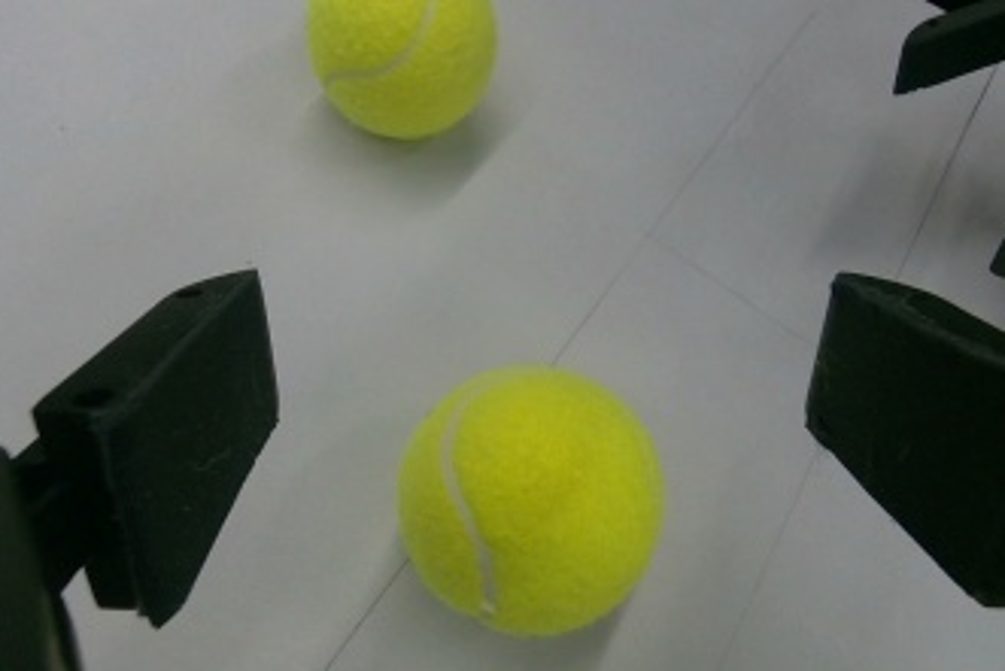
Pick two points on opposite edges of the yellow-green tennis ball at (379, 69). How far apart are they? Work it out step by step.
True span ≈ 5.9 cm
Edge pixels: (314, 69), (490, 69)
Apparent span = 490 - 314 = 176 px
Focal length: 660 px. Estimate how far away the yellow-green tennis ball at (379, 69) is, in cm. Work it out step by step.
Depth = focal length × true span / apparent span = 660 × 5.9 / 176 = 22.1 cm
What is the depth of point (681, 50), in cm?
31.0
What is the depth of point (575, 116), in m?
0.279
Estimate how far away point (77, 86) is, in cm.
24.0
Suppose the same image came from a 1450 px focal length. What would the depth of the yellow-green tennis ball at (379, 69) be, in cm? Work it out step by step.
Depth = focal length × true span / apparent span = 1450 × 5.9 / 176 = 48.6 cm
